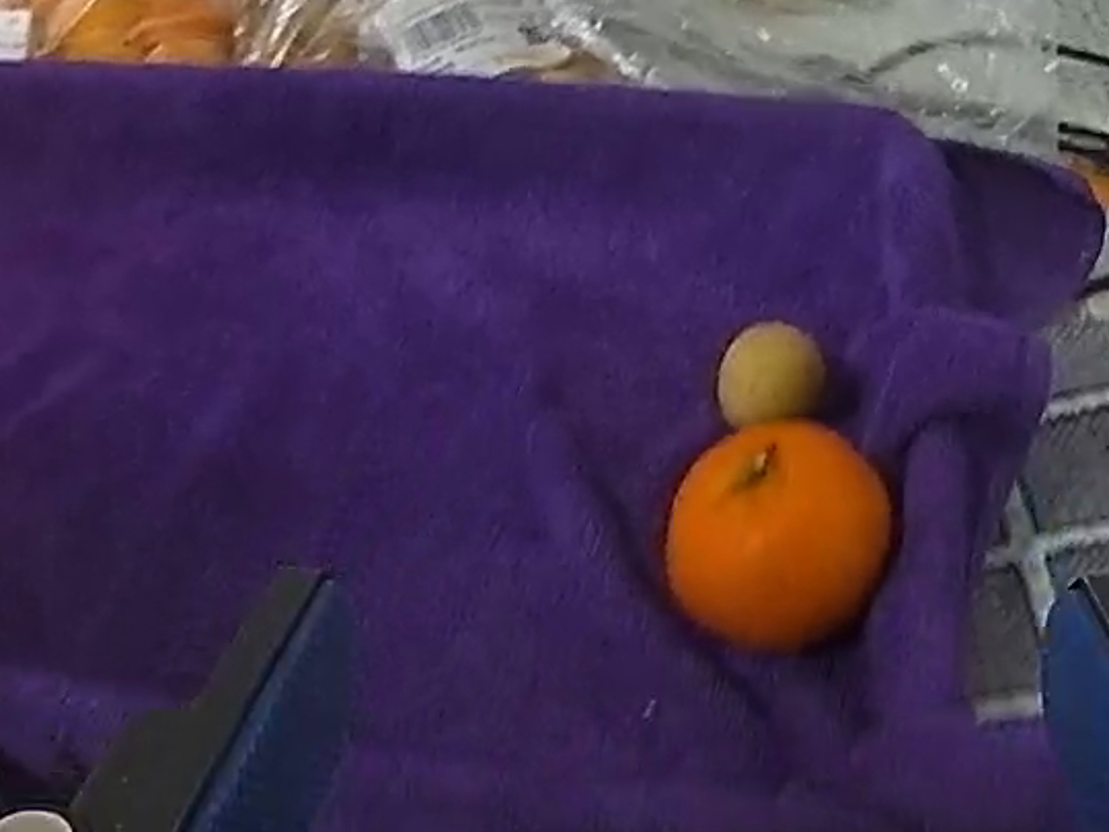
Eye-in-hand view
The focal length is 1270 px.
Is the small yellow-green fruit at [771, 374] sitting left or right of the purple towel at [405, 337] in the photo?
right
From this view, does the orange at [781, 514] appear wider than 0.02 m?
yes
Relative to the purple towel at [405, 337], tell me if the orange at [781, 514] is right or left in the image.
right
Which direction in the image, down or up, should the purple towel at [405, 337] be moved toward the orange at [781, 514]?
down
